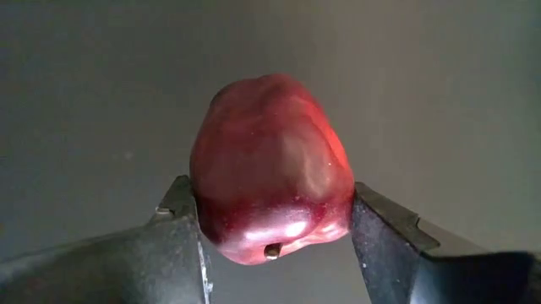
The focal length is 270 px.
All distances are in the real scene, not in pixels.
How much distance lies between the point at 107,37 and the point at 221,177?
0.18m

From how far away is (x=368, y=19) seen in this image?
7.59 inches

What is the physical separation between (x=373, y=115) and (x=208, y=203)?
0.14 m

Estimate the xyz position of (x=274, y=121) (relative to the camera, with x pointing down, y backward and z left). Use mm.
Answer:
(-10, -90, -1)

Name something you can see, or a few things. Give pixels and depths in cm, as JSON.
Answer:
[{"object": "dark red apple", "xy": [270, 170], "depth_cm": 8.4}]

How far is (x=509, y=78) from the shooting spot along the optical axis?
187 mm

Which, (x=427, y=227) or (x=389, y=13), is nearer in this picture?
(x=427, y=227)

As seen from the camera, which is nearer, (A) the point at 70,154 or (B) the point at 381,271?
(B) the point at 381,271

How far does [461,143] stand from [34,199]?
0.979 feet

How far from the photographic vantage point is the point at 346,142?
0.614 feet

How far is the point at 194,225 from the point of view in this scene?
0.246 feet

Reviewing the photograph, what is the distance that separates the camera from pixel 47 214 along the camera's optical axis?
189 mm

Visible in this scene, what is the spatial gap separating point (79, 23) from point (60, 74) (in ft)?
0.13

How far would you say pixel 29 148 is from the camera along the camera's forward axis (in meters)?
0.19

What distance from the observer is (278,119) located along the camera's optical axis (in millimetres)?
90

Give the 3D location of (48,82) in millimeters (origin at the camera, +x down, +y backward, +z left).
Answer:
(-51, -196, 160)

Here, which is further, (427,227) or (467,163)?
(467,163)

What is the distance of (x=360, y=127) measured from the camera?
188 millimetres
